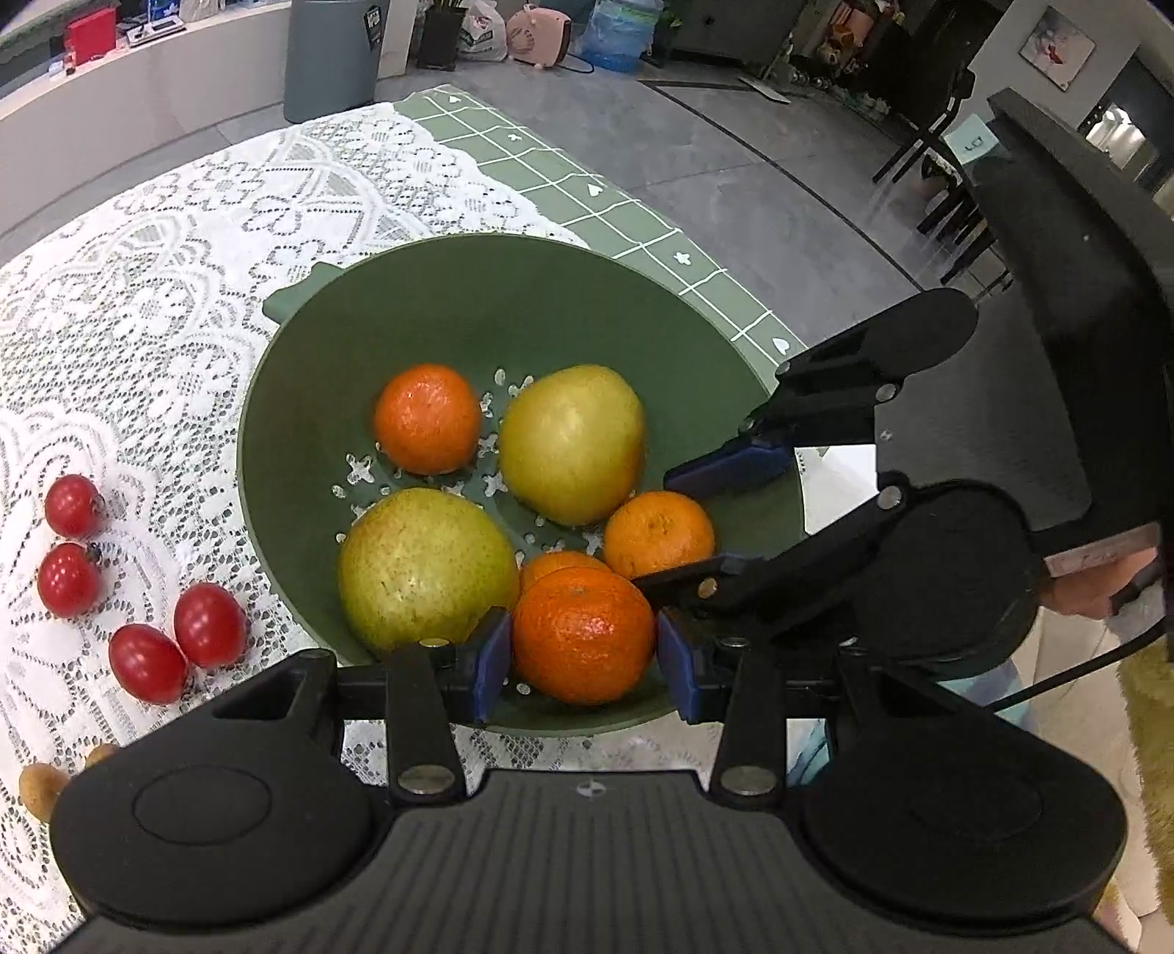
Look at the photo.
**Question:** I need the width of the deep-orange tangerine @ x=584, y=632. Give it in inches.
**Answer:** 1.6 in.

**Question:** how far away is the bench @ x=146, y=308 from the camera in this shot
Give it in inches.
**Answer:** 9.0 in.

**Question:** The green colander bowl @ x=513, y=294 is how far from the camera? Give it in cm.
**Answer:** 23.4 cm.

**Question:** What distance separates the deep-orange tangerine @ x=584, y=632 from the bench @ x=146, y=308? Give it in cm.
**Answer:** 31.1 cm.

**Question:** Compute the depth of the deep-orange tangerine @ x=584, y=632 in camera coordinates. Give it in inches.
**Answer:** 5.6 in.

